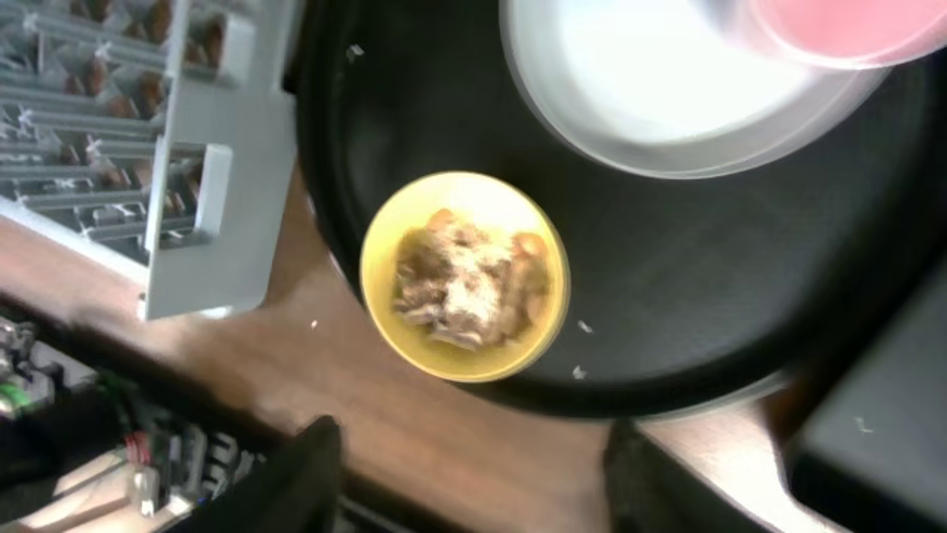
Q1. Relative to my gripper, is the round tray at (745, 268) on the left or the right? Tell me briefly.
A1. The round tray at (745, 268)? right.

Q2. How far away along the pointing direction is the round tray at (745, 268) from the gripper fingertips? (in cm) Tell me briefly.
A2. Estimated 18 cm.

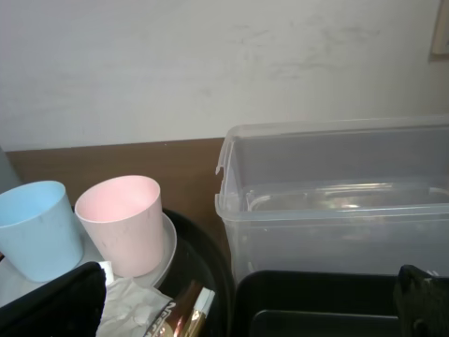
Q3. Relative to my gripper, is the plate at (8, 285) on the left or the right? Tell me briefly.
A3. The plate? left.

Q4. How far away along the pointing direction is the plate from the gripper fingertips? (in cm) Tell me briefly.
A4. Estimated 15 cm.

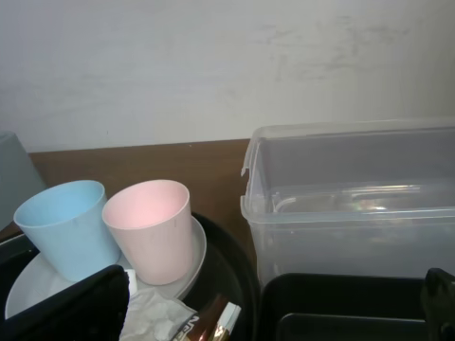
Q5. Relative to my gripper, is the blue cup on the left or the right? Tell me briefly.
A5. The blue cup? left.

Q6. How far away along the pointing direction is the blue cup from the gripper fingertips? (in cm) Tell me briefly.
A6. Estimated 19 cm.

